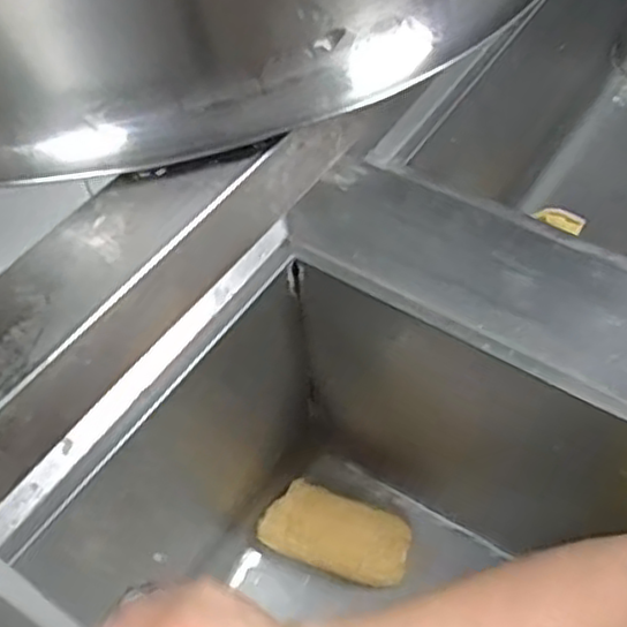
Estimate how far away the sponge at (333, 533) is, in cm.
94.8
